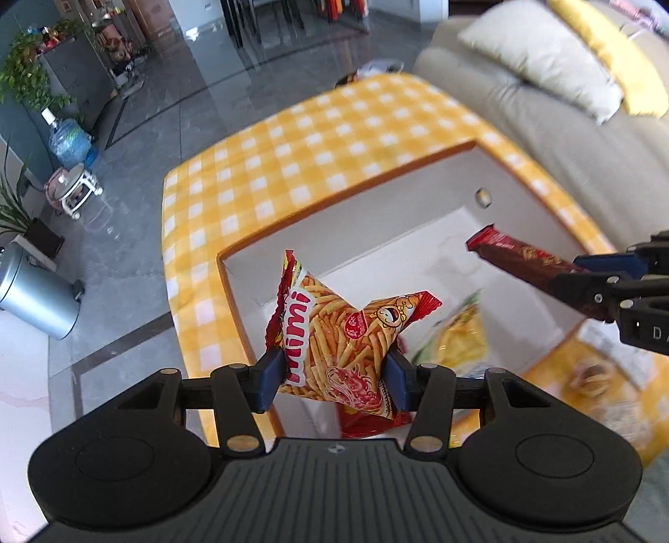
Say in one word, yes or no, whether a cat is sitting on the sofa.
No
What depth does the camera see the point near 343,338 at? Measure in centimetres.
13.3 cm
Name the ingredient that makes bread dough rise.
Yeast
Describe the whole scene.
A black gripper holds a snack bag over an open white box on a table with a yellow and white checked cloth, while another gripper at the right holds a dark red wrapped item. More packets lie in and beside the box. Around the table are a pale sofa with cushions, a shiny grey floor, a metal bin, a water bottle and some plants.
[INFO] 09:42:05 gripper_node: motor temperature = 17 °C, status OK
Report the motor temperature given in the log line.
17 °C
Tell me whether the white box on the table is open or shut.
The white box is open at the top, so its contents can be seen.
